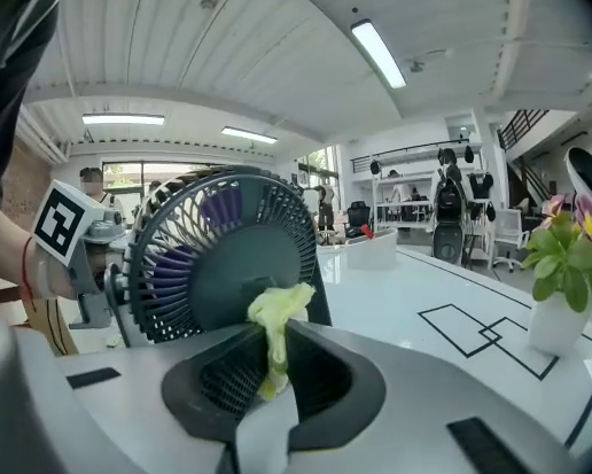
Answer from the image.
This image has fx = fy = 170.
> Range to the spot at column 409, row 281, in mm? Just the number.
319
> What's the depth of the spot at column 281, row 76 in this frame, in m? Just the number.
1.855
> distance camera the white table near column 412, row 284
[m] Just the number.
0.306
